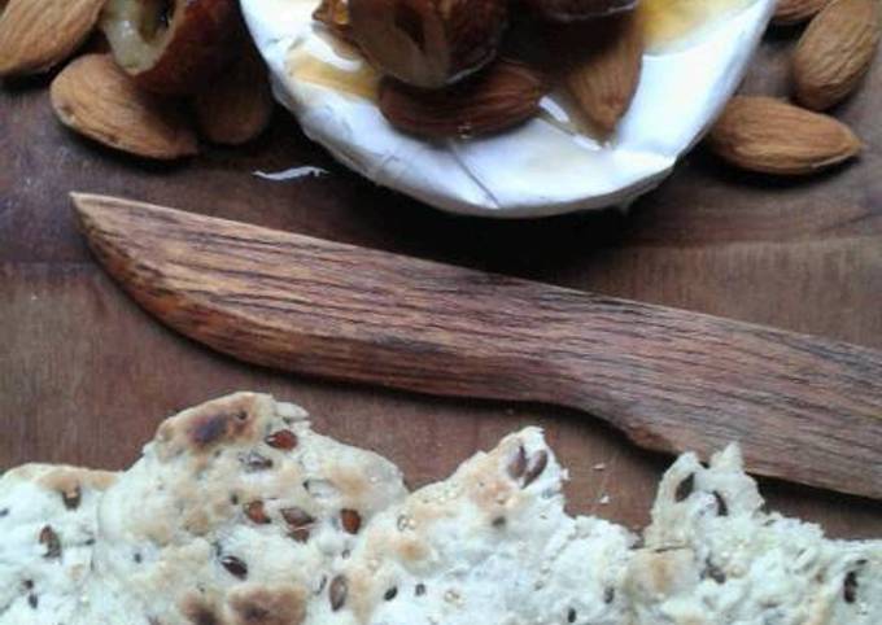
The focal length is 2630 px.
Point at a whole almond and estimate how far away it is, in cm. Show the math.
Position in the image: (466, 103)
Opposite edges: (384, 114), (546, 91)
Apparent size = sqrt((546 - 384)^2 + (114 - 91)^2) = 164 px
Actual size: about 2.4 cm
Depth = focal length * actual size / apparent size = 2630 * 2.4 / 164 = 38.5 cm
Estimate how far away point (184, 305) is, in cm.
39.8
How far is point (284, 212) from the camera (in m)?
0.41
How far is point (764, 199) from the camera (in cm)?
40.8
